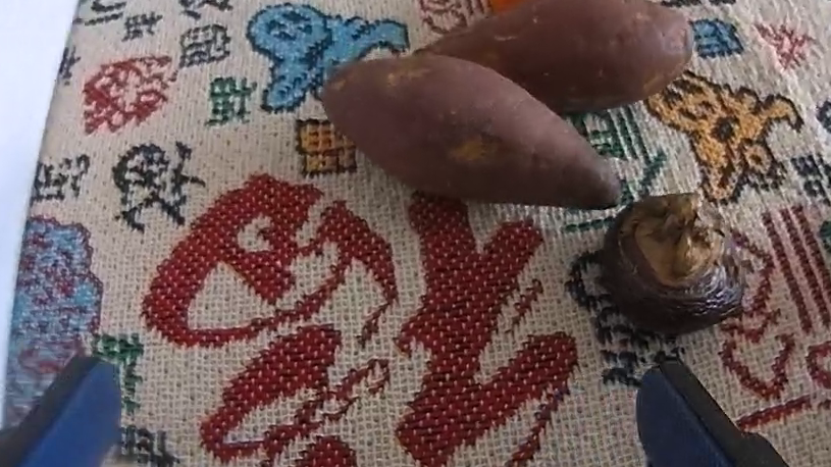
> Test: the sweet potato at 447,127 width greater than 6.2 cm? Yes or no?
No
> Let me know the length of the sweet potato at 447,127.
8 cm
> What's the distance from my viewpoint to the sweet potato at 447,127?
16 cm
